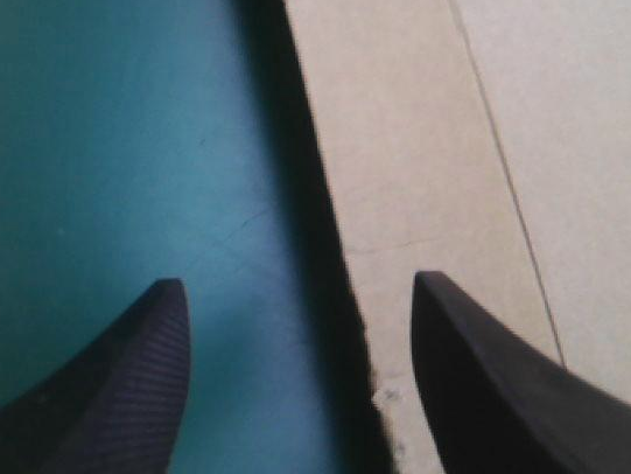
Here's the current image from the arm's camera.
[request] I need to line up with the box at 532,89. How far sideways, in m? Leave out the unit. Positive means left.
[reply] -0.105
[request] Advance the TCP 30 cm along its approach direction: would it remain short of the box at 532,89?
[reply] No
